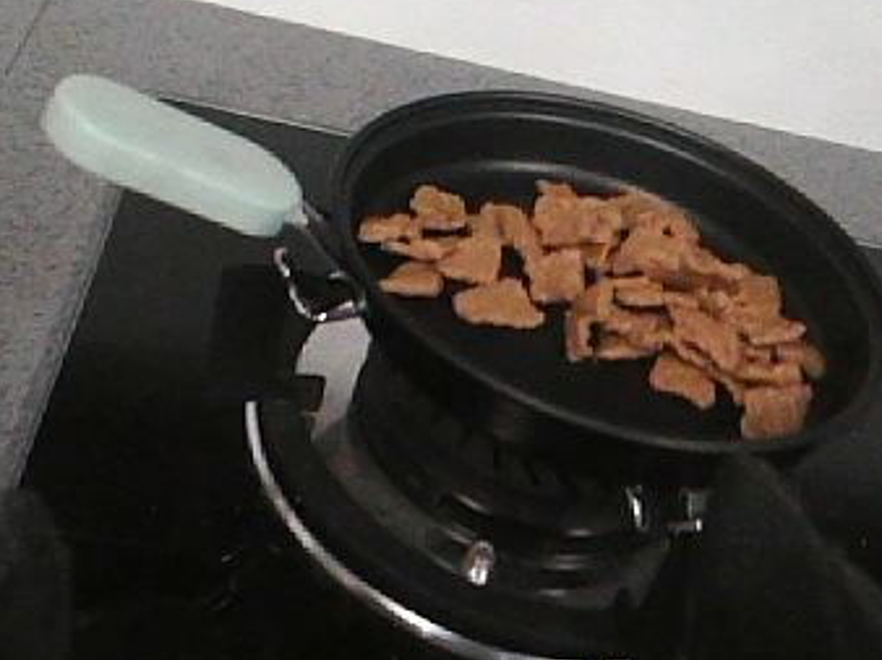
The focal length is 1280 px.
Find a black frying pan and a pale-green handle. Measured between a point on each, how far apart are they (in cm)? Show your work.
Black frying pan: pixel (481, 144), depth ≈ 41.7 cm
Pale-green handle: pixel (123, 136), depth ≈ 29.4 cm
Offset across the image ≈ 9.0 cm
Depth offset = 41.7 − 29.4 = 12.3 cm
Total distance = √(offset across the image² + depth offset²) = √(9.0² + 12.3²) = 15.2 cm
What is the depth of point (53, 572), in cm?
10.9
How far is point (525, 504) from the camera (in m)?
0.354
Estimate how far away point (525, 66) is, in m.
0.637
